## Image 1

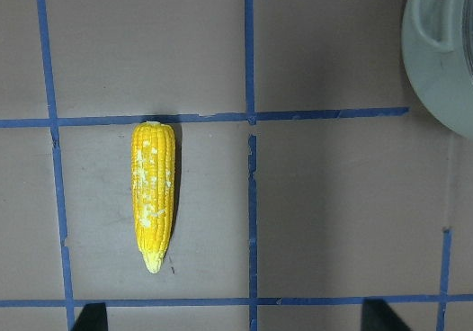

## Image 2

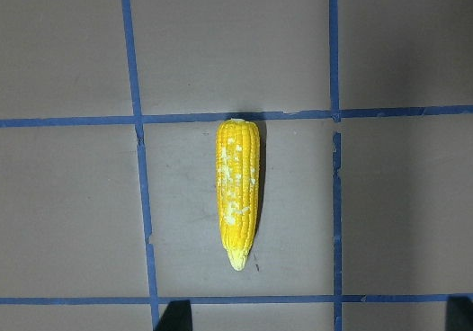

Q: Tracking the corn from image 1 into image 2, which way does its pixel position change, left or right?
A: right
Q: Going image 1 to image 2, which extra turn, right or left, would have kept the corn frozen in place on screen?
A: right
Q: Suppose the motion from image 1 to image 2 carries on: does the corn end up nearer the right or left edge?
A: right
